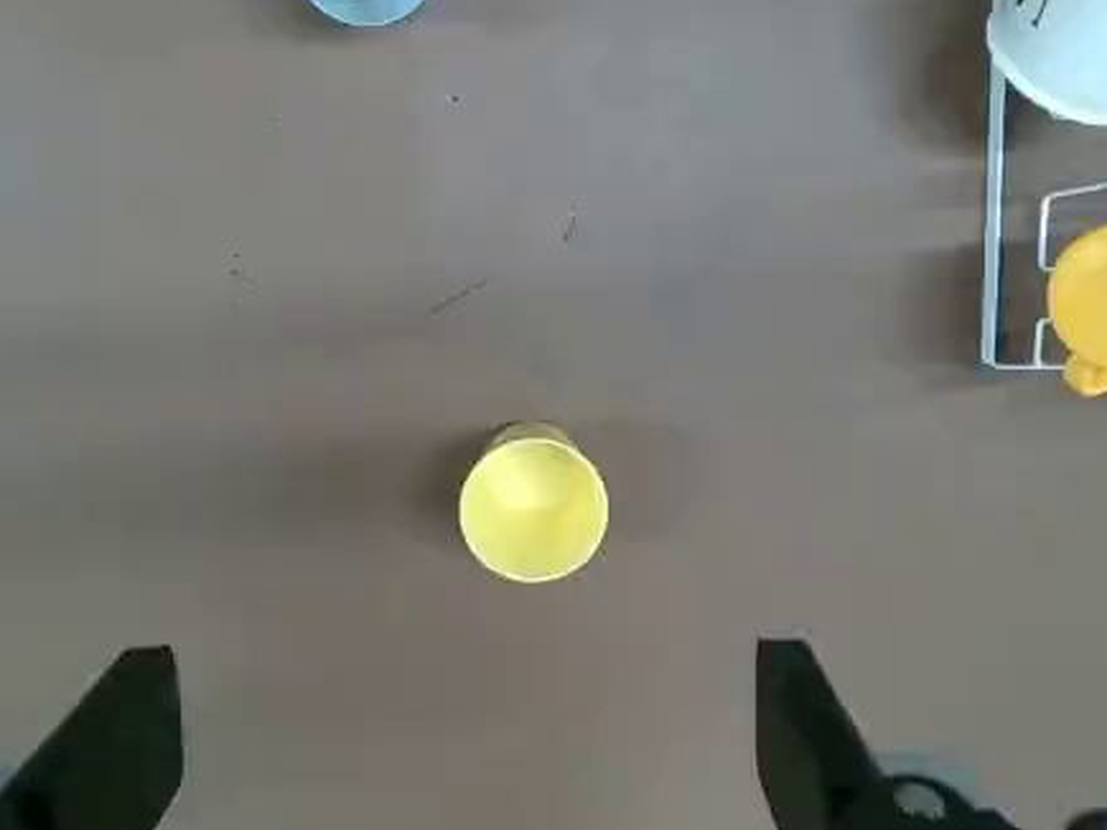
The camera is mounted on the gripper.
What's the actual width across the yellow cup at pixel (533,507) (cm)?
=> Around 7.7 cm, I'd say.
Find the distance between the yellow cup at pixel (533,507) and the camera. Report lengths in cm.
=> Around 53.3 cm.
